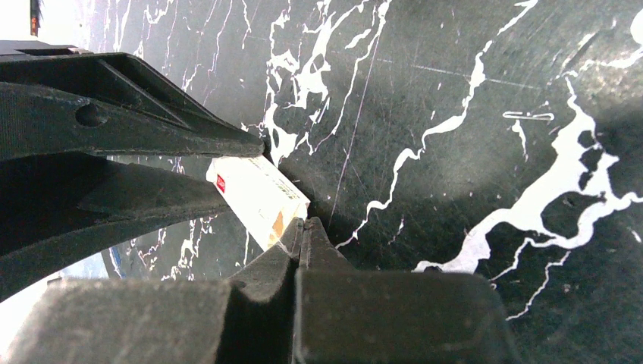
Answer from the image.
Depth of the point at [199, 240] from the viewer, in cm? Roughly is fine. approx. 24 cm
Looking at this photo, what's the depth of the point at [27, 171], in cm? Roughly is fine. approx. 13 cm
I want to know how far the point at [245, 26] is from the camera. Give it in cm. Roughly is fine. approx. 18 cm
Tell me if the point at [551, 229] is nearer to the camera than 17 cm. yes
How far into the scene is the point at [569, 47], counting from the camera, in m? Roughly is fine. approx. 0.08 m
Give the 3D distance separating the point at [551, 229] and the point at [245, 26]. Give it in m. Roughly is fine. approx. 0.17 m
